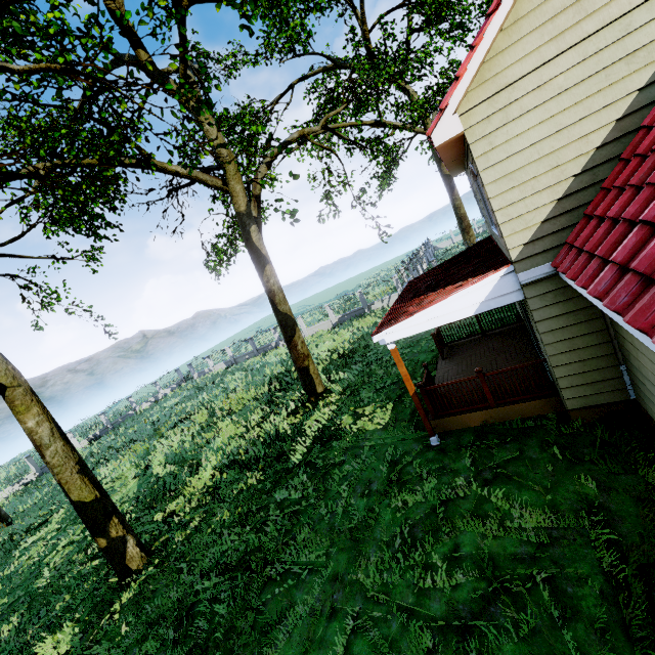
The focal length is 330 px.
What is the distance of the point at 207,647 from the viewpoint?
5.82 metres

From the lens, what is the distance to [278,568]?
6.63 metres

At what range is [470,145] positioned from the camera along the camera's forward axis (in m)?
5.77

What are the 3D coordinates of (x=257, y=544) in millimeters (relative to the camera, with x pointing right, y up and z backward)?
(-1642, -5095, -7672)

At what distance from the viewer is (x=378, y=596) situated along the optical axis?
528 cm

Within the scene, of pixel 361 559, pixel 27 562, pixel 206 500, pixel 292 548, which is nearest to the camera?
pixel 361 559

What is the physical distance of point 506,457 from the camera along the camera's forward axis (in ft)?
21.7

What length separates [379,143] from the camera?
70.6 ft

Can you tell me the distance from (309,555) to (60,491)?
20056 millimetres

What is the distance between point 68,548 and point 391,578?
13328 millimetres

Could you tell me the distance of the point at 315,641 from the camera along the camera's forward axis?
16.6 feet

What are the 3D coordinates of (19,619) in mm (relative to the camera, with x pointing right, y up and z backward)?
(-8584, -8155, -9141)

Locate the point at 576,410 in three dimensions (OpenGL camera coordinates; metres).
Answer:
(5.02, -1.68, -6.60)

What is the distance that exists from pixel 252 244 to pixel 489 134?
9.49 metres

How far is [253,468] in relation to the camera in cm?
1138

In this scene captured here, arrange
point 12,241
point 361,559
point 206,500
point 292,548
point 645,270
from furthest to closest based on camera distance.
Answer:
point 12,241 > point 206,500 > point 292,548 > point 361,559 > point 645,270

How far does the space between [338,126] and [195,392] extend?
2624 cm

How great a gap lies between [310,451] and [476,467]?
5386 millimetres

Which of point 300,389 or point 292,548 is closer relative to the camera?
point 292,548

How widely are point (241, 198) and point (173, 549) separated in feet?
39.0

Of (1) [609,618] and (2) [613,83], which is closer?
(1) [609,618]

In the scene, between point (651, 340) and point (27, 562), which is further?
point (27, 562)

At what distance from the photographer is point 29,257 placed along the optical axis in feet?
74.2
